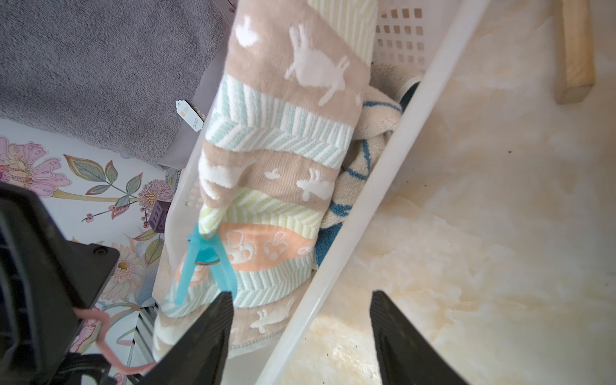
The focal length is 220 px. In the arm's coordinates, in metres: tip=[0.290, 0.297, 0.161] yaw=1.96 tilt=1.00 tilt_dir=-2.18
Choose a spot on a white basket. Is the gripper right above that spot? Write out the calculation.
White basket: at (431, 15)
Spot straight below the gripper: (402, 284)
Offset right in the image ≈ 0.067 m
Offset up in the image ≈ 0.182 m
Image right, in the arm's axes = (cos(yaw), sin(yaw)) = (cos(1.96), sin(1.96)) = (-0.379, 0.925)
Image up, in the arm's axes = (-sin(yaw), cos(yaw)) = (-0.925, -0.379)
Move = offset right × image right + offset up × image up = 0.067 × (-0.379, 0.925) + 0.182 × (-0.925, -0.379) = (-0.194, -0.007) m
Goal = tip + move = (0.290, 0.297) + (-0.194, -0.007) = (0.096, 0.290) m
Distance to move = √((-0.194)² + (-0.007)²) = 0.194 m
Lined up (within 0.02 m)? 0.194 ≥ 0.02, so no
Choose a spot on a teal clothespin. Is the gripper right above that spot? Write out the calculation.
Teal clothespin: at (206, 250)
Spot straight below the gripper: (402, 284)
Offset right in the image ≈ -0.062 m
Offset up in the image ≈ 0.023 m
Image right, in the arm's axes = (cos(yaw), sin(yaw)) = (cos(1.96), sin(1.96)) = (-0.379, 0.925)
Image up, in the arm's axes = (-sin(yaw), cos(yaw)) = (-0.925, -0.379)
Move = offset right × image right + offset up × image up = -0.062 × (-0.379, 0.925) + 0.023 × (-0.925, -0.379) = (0.002, -0.066) m
Goal = tip + move = (0.290, 0.297) + (0.002, -0.066) = (0.292, 0.231) m
Distance to move = √(0.002² + (-0.066)²) = 0.066 m
Lined up (within 0.02 m)? 0.066 ≥ 0.02, so no
